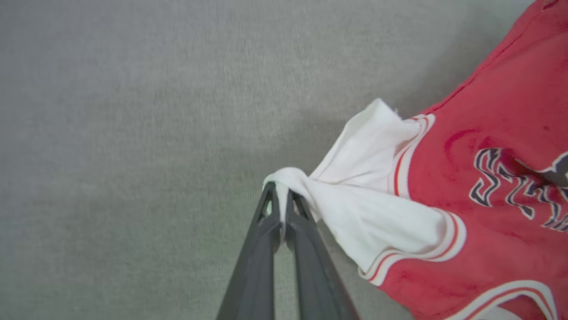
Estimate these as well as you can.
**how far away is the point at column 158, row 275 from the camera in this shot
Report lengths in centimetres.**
13.9 centimetres

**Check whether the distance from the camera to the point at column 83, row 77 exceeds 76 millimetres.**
Yes

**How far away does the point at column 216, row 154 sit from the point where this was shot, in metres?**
0.161 metres

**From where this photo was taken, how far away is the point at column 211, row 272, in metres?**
0.145 metres

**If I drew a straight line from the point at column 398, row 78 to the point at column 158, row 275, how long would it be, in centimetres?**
24.5 centimetres

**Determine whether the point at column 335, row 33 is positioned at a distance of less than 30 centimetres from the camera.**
Yes

